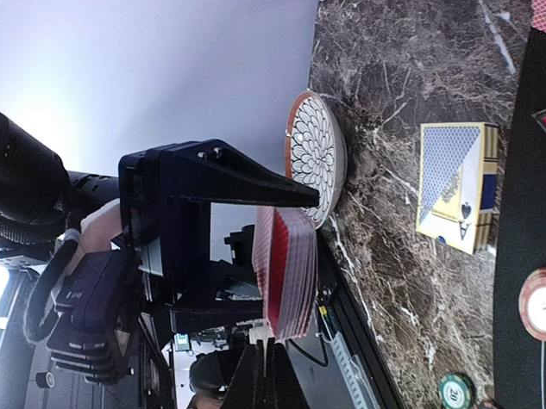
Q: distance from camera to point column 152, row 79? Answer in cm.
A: It's roughly 45.9 centimeters from the lens.
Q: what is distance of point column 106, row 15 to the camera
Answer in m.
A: It's about 0.366 meters away.
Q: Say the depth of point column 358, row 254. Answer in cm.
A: That's 37.0 centimeters.
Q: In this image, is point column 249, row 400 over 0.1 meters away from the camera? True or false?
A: false
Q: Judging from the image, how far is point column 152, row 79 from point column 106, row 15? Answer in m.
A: They're about 0.147 meters apart.
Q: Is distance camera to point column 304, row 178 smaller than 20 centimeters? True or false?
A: false
